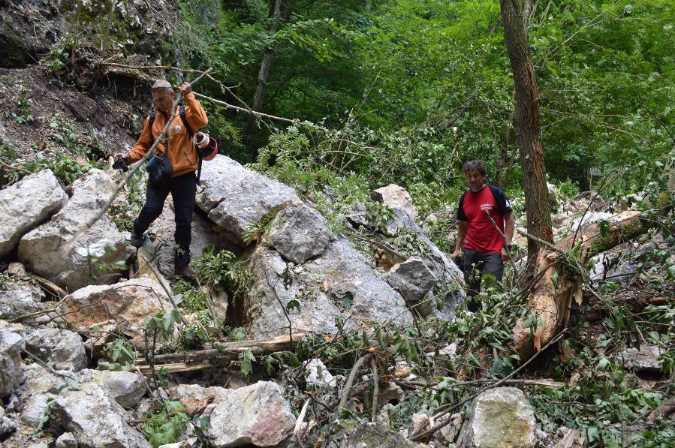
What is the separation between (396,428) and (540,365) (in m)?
1.48

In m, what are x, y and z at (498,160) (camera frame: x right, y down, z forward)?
(2.90, -1.15, 10.71)

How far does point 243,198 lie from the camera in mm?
6313

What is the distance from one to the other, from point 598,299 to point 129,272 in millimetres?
4196

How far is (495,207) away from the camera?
19.5ft

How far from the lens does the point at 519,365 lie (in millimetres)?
4651

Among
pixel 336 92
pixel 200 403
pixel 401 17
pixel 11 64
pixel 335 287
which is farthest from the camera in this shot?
pixel 401 17

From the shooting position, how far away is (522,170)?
5191mm

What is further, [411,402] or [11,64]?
[11,64]

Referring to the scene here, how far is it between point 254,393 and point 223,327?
174cm

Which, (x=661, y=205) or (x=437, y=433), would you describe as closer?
(x=437, y=433)

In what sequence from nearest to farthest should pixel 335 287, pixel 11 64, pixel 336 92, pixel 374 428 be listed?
pixel 374 428 < pixel 335 287 < pixel 11 64 < pixel 336 92

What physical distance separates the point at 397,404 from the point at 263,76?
9806 mm

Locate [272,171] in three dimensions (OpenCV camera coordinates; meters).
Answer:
(-0.78, -0.64, 7.30)

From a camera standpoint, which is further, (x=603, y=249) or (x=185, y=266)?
(x=185, y=266)

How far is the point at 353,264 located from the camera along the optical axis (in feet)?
20.0

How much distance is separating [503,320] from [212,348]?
2.25m

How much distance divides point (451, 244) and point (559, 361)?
12.8 feet

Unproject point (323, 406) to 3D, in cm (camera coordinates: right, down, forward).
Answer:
(-9, 121, 400)

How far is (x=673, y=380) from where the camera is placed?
3.91m

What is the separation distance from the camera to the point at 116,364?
406 cm

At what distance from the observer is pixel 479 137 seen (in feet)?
35.6

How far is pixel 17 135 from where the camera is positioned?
702 centimetres
